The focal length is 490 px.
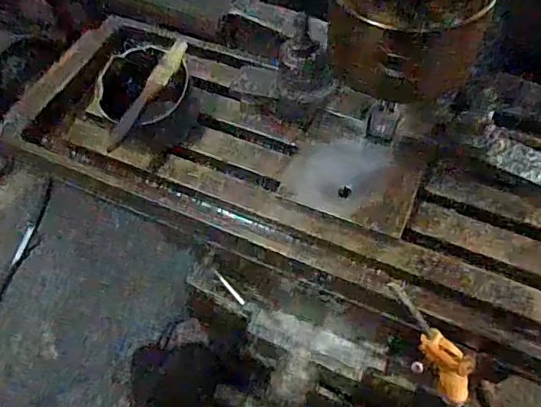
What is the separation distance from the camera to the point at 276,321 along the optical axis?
61.5 cm

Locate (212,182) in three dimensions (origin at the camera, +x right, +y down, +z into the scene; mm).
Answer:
(-63, -23, 531)

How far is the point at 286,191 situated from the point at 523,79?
286 millimetres

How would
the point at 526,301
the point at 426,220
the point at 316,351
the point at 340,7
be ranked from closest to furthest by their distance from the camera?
the point at 526,301
the point at 426,220
the point at 340,7
the point at 316,351

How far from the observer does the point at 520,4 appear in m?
0.525

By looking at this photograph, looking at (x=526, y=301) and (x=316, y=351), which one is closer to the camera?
(x=526, y=301)

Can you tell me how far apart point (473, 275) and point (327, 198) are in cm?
15.4

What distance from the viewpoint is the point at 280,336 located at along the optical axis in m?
0.611

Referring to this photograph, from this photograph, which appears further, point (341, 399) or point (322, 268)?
point (341, 399)

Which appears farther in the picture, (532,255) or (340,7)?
(340,7)

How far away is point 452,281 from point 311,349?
0.705ft

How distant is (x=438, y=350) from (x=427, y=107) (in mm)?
233

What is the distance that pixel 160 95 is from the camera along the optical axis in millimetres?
536

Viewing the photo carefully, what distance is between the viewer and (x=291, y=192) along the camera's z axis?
0.501 meters

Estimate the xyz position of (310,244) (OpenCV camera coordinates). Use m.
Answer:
(0.040, 0.040, 0.485)

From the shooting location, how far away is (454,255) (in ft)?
1.543

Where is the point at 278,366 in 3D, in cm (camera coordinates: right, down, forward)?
(1.0, 19.9, 60.3)

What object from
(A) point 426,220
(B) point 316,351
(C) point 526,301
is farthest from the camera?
(B) point 316,351

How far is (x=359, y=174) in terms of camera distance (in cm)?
49.7

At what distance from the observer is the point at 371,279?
0.478 meters

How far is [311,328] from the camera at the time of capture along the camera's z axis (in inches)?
23.92

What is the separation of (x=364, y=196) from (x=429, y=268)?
0.091m

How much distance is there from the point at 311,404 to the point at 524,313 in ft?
0.915
